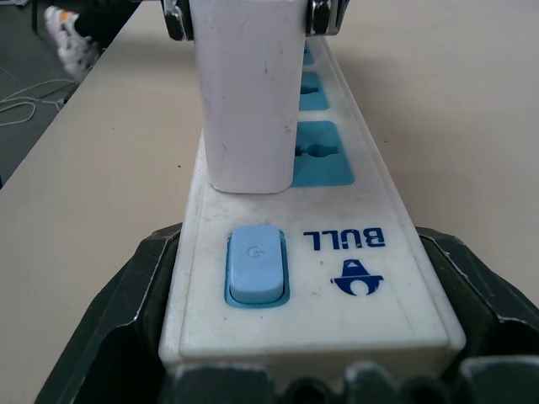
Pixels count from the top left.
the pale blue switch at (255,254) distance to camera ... 3 inches
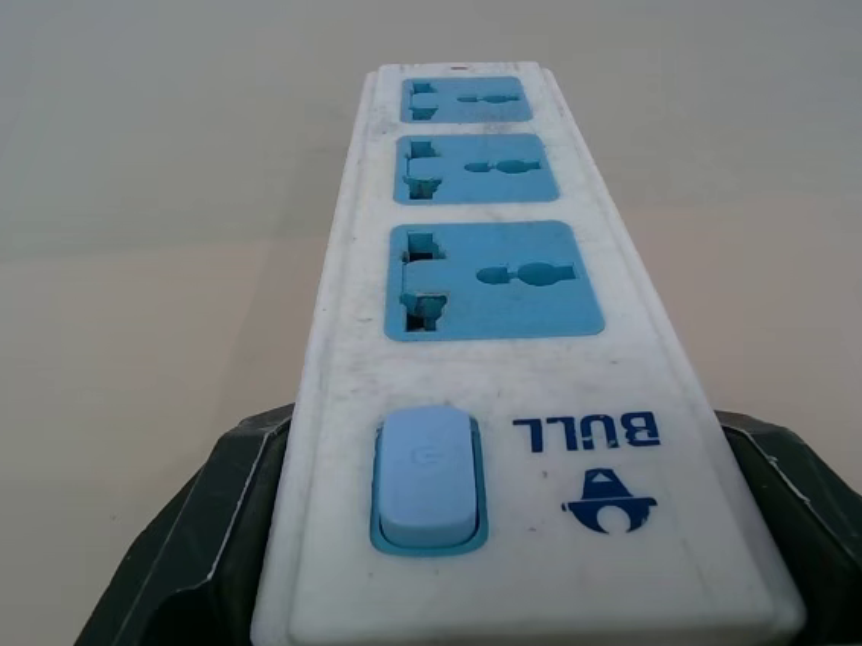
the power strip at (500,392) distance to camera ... 3 inches
